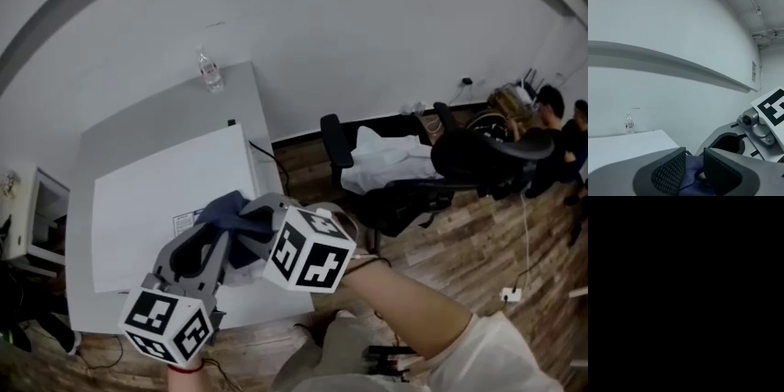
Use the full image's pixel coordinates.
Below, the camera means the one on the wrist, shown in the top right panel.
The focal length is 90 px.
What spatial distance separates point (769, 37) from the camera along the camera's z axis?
163.9cm

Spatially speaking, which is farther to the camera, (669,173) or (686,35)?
(686,35)

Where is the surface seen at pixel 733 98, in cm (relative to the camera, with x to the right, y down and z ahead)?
(95.6, 0.1, 168.5)

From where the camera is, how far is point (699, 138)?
1256 millimetres

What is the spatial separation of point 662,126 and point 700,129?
0.59m

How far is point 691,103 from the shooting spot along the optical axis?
111.3 centimetres

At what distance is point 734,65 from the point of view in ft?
4.52

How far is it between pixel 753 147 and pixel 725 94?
152.7cm

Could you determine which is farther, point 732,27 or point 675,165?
point 732,27

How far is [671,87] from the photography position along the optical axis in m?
0.95

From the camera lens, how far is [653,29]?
652 millimetres

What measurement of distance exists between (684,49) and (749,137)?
35.54 inches

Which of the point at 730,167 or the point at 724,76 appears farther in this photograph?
the point at 724,76

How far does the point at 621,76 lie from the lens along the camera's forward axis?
68.9 cm

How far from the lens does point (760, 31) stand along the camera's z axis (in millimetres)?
1624

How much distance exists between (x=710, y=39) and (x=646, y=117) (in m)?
1.15

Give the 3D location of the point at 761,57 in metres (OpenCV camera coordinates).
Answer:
(2.449, -1.422, 2.304)
